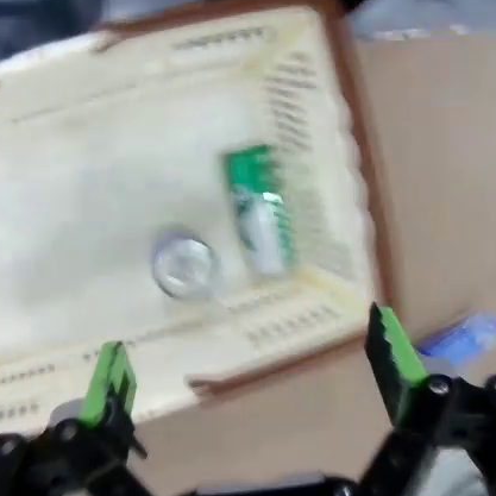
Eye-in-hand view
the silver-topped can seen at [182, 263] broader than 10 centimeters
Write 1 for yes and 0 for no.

0

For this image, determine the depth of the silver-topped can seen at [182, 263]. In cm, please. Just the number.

32.9

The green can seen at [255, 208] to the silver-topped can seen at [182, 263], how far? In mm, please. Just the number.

118

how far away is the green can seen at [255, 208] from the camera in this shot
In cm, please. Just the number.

41.9

